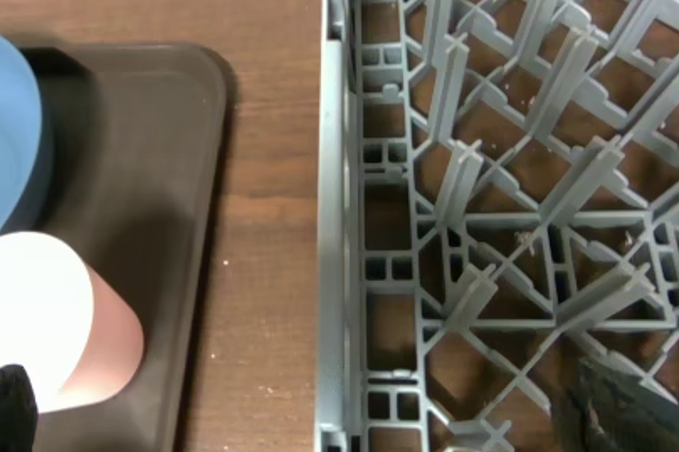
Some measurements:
Relative to my fingers, the grey plastic lattice rack @ (570, 199) is on my right.
To be level with the grey plastic lattice rack @ (570, 199), the gripper must still advance 16.0cm.
Relative to my fingers, the small white cylindrical cup @ (26, 311) is on my left.
Looking down the gripper's axis, the fingertips are behind the small white cylindrical cup @ (26, 311) by 11.4cm.
